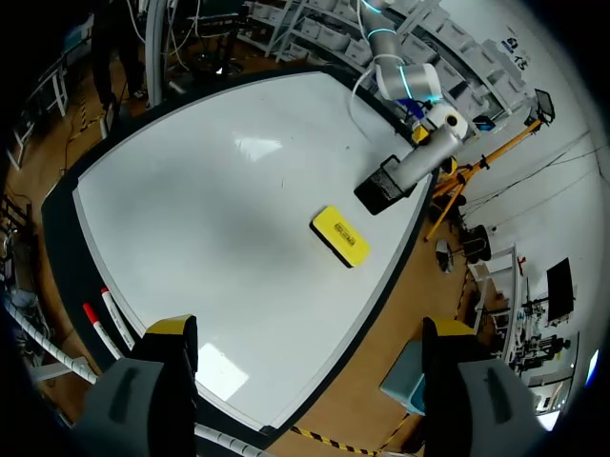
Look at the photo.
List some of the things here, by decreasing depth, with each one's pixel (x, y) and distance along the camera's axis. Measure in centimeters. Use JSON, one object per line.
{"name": "yellow whiteboard eraser", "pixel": [334, 229], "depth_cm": 33.1}
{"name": "silver cylinder", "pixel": [443, 144], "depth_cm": 24.0}

